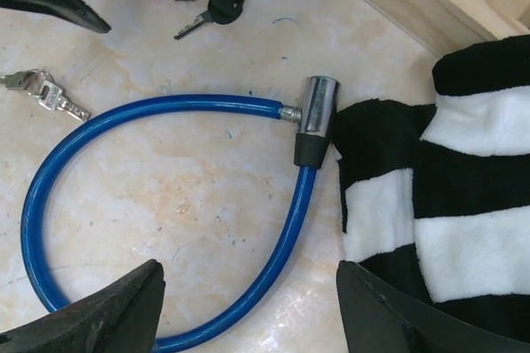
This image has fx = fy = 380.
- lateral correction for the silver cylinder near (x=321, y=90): right
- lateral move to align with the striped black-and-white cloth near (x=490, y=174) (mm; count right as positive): 155
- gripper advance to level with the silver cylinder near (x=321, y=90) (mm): 147
